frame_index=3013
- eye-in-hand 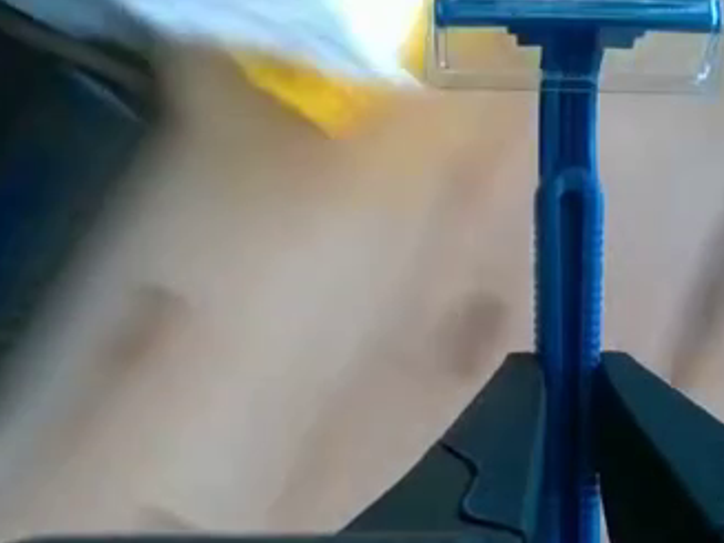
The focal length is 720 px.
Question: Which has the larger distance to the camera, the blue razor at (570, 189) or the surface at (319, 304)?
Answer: That's the surface at (319, 304).

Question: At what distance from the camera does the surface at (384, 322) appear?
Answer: The depth is 25.6 cm.

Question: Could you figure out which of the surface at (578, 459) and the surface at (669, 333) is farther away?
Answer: The surface at (669, 333) is further.

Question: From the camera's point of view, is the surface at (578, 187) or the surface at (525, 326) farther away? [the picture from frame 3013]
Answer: Farther: the surface at (525, 326)

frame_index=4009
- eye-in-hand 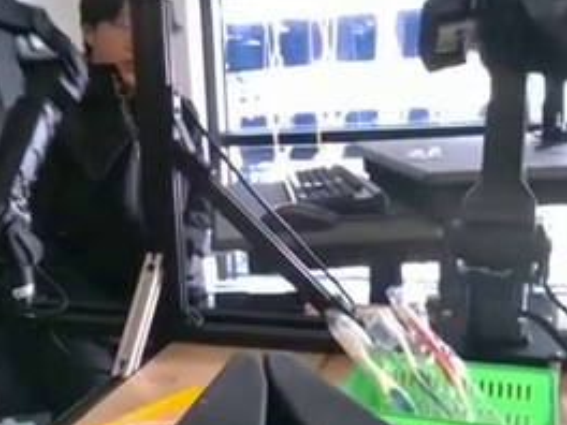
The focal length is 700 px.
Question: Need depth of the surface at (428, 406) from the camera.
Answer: Somewhere near 54.0 cm.

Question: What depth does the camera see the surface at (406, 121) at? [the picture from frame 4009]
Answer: About 351.2 cm from the camera.

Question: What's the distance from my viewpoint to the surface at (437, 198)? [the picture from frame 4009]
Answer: The surface at (437, 198) sits about 112.2 cm away.

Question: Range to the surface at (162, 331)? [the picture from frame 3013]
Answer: Estimated at 26.5 cm.

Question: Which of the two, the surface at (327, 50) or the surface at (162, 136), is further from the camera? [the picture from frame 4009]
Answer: The surface at (327, 50) is further away.

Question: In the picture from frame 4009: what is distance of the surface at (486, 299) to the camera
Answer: The depth is 71.8 cm.

